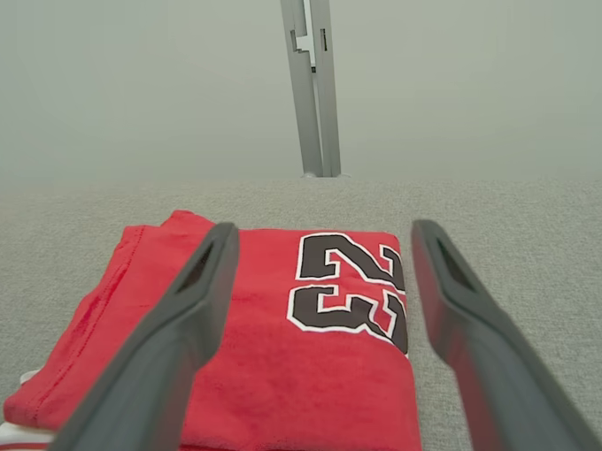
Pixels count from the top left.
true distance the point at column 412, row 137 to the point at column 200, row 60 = 40.7 centimetres.
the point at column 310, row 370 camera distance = 22.7 centimetres.
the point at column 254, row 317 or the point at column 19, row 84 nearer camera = The point at column 254, row 317.
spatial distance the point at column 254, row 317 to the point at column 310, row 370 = 4.7 centimetres.
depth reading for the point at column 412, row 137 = 76.3 centimetres.
